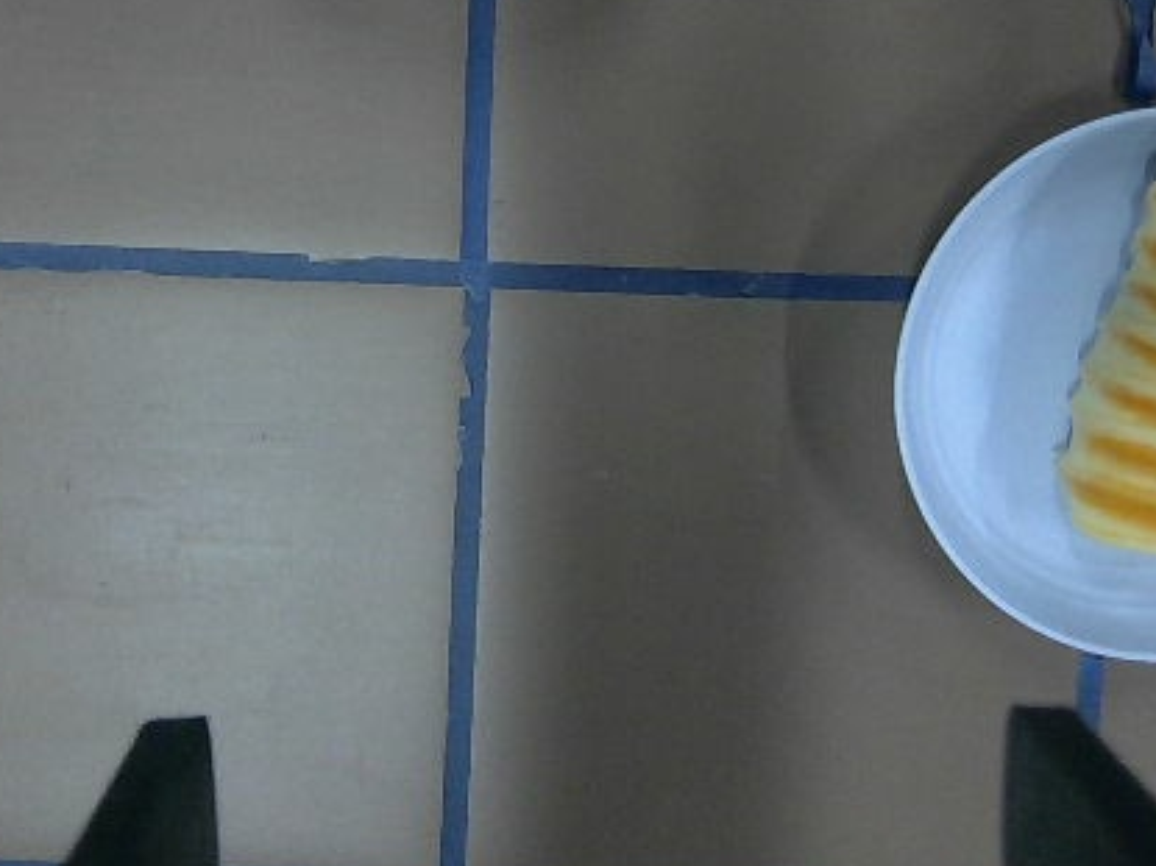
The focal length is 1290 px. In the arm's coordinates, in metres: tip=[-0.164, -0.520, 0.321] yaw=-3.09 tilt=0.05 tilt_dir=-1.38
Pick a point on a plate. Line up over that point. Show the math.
Plate: pixel (1015, 285)
Going straight down, the gripper lands at: (540, 374)
Offset right in the image ~ 0.178 m
Offset up in the image ~ 0.033 m
Image right, in the arm's axes = (cos(yaw), sin(yaw)) = (cos(-3.09), sin(-3.09)) = (-0.999, -0.052)
Image up, in the arm's axes = (-sin(yaw), cos(yaw)) = (0.052, -0.999)
Move = offset right * image right + offset up * image up = 0.178 * (-0.999, -0.052) + 0.033 * (0.052, -0.999) = (-0.176, -0.042) m
Target = tip + move = (-0.164, -0.520) + (-0.176, -0.042) = (-0.340, -0.562) m
Distance to move = sqrt((-0.176)**2 + (-0.042)**2) = 0.181 m
Lined up already (within 0.02 m)? 0.181 >= 0.02, so no
